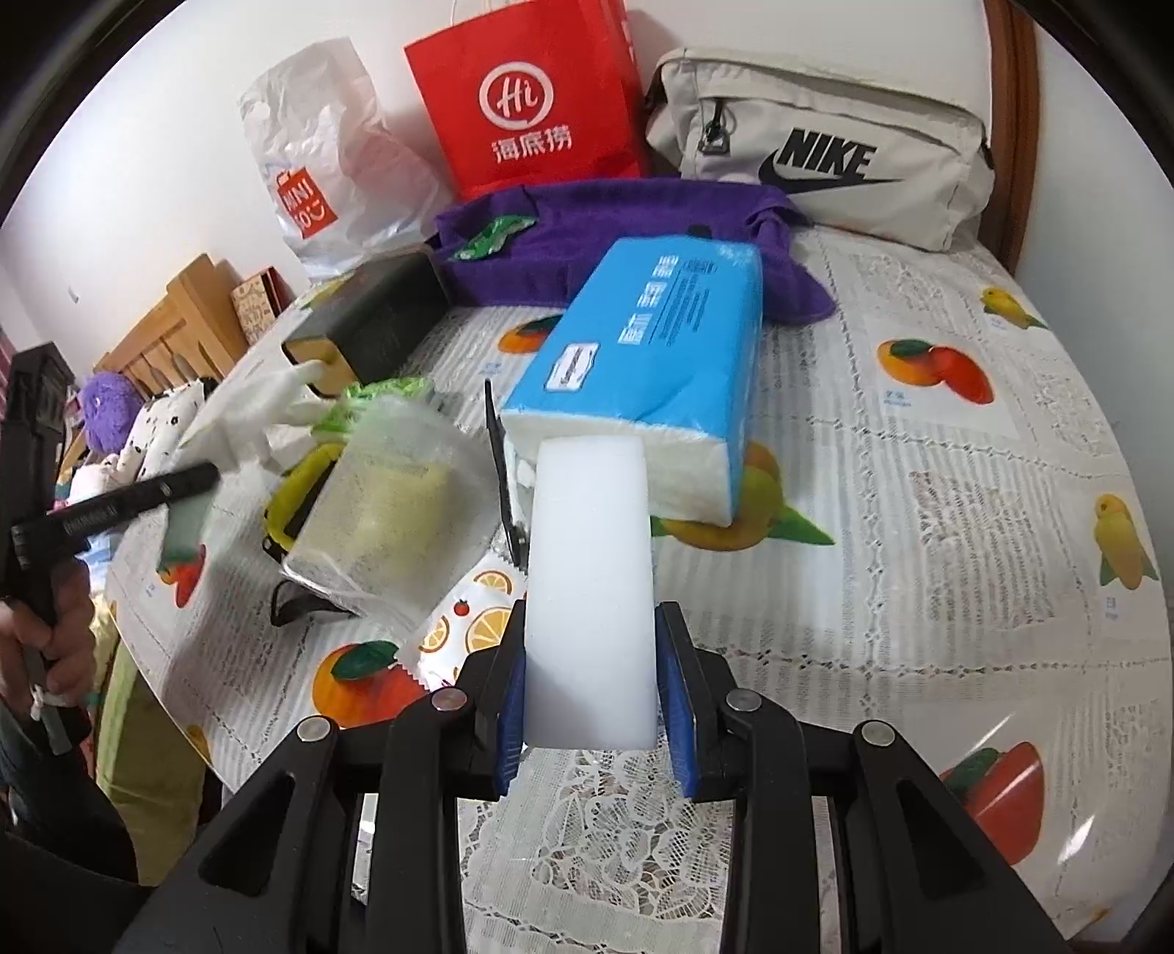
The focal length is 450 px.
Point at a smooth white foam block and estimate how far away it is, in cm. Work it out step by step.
Pixel: (588, 604)
Edge pixels: (528, 592), (652, 592)
Size in pixels = 652 − 528 = 124 px
Real size ≈ 3.0 cm
Depth = focal length × real size / size in pixels = 450 × 3.0 / 124 = 10.9 cm
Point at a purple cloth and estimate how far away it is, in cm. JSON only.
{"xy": [544, 263], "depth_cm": 28.6}
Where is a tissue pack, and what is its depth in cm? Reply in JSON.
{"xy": [654, 352], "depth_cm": 16.5}
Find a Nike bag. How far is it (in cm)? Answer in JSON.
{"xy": [886, 160], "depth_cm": 25.9}
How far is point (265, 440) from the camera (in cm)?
21.7
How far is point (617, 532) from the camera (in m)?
0.116
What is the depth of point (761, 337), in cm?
25.0
